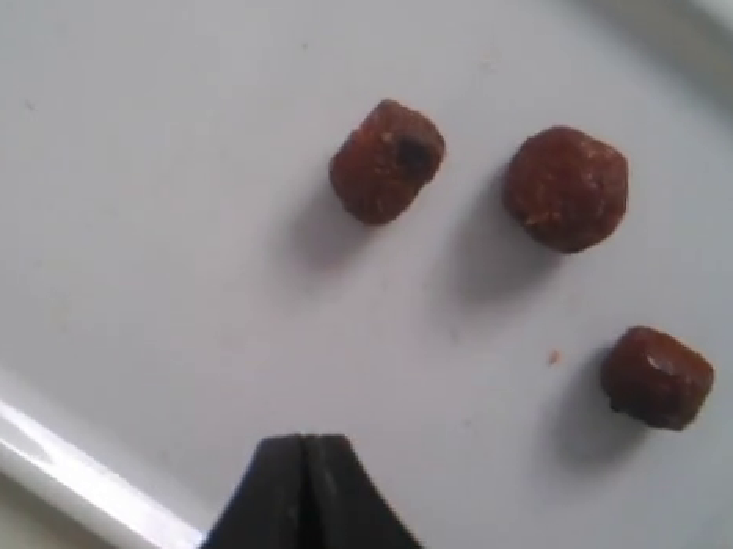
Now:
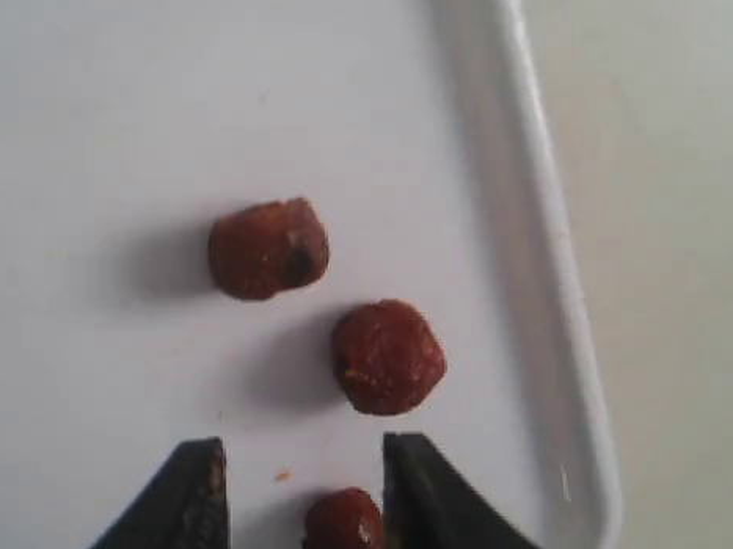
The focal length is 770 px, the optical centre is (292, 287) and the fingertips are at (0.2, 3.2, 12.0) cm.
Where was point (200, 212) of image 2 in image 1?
[316, 166]
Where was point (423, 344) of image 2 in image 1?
[582, 151]
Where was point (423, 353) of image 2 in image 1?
[587, 160]
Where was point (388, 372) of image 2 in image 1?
[565, 198]
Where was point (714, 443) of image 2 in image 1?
out of view
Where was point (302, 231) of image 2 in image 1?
[394, 127]
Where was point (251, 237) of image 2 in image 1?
[357, 161]
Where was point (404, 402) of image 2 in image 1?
[601, 216]
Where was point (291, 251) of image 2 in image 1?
[396, 150]
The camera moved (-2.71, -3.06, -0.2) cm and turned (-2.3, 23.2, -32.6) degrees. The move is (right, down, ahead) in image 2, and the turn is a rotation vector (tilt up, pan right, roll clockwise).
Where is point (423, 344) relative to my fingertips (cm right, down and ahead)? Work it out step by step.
In image 1: (582, 151)
Lens distortion: small
Without the rotation = (582, 151) rotated by (2.3, -23.2, 32.6) degrees = (307, 214)
Disparity in y = 214 − 344 = -130 px
Pixels from centre = 214 − 287 = -73 px
Depth = (focal length × move down − pixels from centre × move ahead) ÷ disparity = (770 × (-3.06) − (-73) × (-0.2)) ÷ (-130) = (-2356.2 − 14.6) ÷ (-130) = -2370.8 ÷ (-130) = 18.2 cm
Right of the camera = (x − centre x) × depth ÷ focal length = (423 − 292) × 18.2 ÷ 770 = 3.1 cm
Down from the camera = (y − centre y) × depth ÷ focal length = (344 − 287) × 18.2 ÷ 770 = 1.3 cm
From the fingertips = (right, down, depth) − fingertips = (3.1, 1.3, 18.2) − (0.2, 3.2, 12.0) = (2.9, -1.9, 6.2) cm
Is that point where the fingertips would close? no
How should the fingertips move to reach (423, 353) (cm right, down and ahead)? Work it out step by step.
In image 1: (587, 160)
Lens distortion: small
Without the rotation = (587, 160) rotated by (2.3, -23.2, 32.6) degrees = (306, 223)
Disparity in y = 223 − 353 = -130 px
Pixels from centre = 223 − 287 = -64 px
Depth = (focal length × move down − pixels from centre × move ahead) ÷ disparity = (770 × (-3.06) − (-64) × (-0.2)) ÷ (-130) = (-2356.2 − 12.8) ÷ (-130) = -2369 ÷ (-130) = 18.2 cm
Right of the camera = (x − centre x) × depth ÷ focal length = (423 − 292) × 18.2 ÷ 770 = 3.1 cm
Down from the camera = (y − centre y) × depth ÷ focal length = (353 − 287) × 18.2 ÷ 770 = 1.6 cm
From the fingertips = (right, down, depth) − fingertips = (3.1, 1.6, 18.2) − (0.2, 3.2, 12.0) = (2.9, -1.6, 6.2) cm
Is that point where the fingertips would close? no
